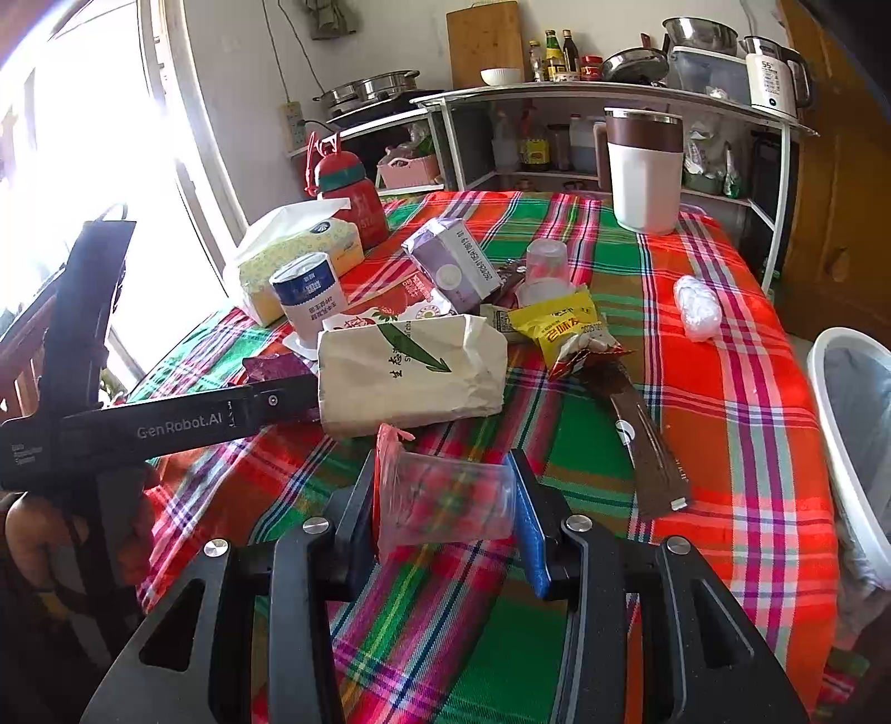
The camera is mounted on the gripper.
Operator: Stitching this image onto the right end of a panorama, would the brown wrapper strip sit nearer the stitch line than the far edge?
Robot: No.
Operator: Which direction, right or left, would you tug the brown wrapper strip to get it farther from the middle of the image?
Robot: Right.
